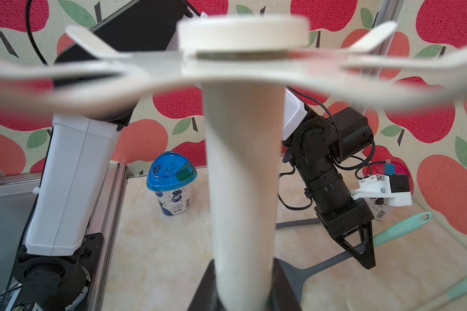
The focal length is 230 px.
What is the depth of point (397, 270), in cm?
43.1
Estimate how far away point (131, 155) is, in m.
0.634
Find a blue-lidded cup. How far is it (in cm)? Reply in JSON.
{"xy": [174, 173], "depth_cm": 45.8}
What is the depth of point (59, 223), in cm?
27.8
